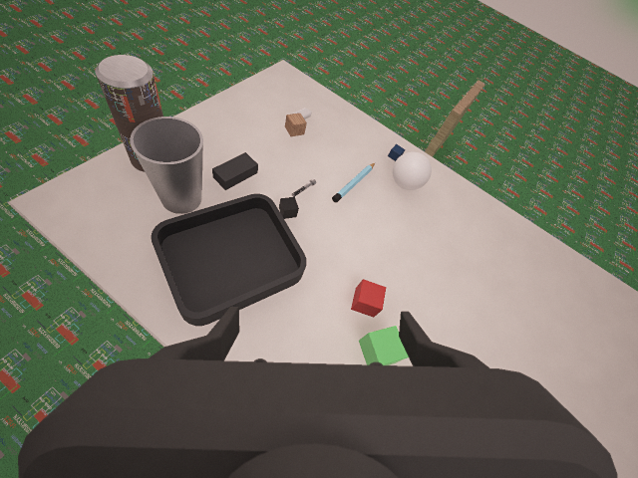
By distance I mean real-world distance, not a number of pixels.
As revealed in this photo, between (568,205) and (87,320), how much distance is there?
2.715 metres

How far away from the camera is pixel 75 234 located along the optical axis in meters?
0.367

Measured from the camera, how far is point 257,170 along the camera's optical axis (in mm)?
465

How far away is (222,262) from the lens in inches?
15.11

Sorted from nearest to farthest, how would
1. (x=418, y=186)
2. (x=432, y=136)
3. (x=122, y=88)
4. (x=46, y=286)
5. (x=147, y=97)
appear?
(x=122, y=88) < (x=147, y=97) < (x=418, y=186) < (x=46, y=286) < (x=432, y=136)

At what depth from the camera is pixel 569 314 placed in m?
0.458

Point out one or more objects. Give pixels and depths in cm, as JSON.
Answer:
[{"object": "bolt", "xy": [304, 187], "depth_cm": 46.5}, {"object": "cup", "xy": [170, 147], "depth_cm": 38.1}, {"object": "tray", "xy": [227, 257], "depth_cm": 38.9}, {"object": "block", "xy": [368, 298], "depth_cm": 37.0}, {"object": "cube", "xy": [288, 207], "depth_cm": 42.4}, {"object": "can", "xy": [129, 96], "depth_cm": 33.0}]

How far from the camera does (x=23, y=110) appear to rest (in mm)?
1584

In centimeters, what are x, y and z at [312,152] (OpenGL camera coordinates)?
(-1.0, 13.9, -51.5)

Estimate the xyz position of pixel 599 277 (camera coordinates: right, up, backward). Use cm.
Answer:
(44.6, -6.1, -50.9)

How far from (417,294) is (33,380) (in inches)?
50.95

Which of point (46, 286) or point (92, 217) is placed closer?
point (92, 217)

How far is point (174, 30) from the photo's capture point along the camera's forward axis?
2180 mm

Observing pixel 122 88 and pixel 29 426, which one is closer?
pixel 122 88

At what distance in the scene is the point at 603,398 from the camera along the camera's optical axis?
0.402m

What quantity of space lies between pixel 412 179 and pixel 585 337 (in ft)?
1.062

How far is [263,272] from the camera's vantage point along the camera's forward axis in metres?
0.388

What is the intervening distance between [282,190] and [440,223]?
0.808ft
